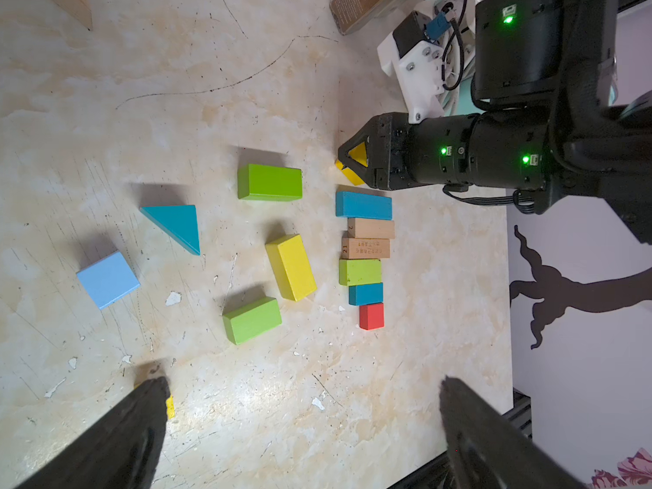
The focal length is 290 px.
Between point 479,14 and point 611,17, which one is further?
point 479,14

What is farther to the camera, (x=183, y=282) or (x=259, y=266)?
(x=259, y=266)

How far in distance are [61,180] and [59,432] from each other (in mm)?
175

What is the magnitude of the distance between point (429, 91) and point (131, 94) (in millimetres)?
269

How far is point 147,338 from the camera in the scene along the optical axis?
9.35 inches

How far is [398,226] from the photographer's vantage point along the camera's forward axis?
1.459ft

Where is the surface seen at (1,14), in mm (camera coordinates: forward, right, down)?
(178, -231, -153)

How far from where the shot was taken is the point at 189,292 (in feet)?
0.848

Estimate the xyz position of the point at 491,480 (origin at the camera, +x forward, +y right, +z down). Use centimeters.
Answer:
(8.4, 4.3, 5.8)

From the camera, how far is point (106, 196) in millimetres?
218

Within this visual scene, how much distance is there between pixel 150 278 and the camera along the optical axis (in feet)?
0.781

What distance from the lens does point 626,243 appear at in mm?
595

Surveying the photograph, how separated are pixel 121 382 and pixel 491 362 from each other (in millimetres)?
627

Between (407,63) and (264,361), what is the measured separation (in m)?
0.308

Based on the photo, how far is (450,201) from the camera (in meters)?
0.533

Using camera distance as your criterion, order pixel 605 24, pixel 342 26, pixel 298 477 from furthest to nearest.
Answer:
1. pixel 342 26
2. pixel 298 477
3. pixel 605 24

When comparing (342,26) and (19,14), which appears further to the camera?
(342,26)

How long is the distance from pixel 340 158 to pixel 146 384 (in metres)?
0.307

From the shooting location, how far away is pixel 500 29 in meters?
0.200

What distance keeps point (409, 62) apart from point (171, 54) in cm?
22.1

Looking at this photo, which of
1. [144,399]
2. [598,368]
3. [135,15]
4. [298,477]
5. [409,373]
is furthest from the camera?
[598,368]

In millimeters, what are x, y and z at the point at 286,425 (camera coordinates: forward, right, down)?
(322, -44, 184)

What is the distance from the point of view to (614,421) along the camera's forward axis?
0.611m
